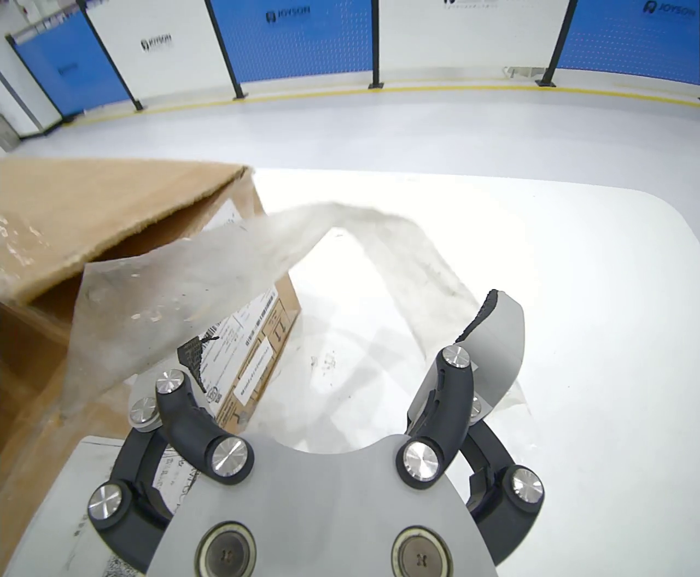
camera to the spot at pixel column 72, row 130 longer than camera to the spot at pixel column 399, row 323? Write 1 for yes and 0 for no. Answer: 1
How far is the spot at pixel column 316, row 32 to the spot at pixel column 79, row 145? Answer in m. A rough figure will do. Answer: 2.5
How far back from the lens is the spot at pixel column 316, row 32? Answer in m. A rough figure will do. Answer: 2.1
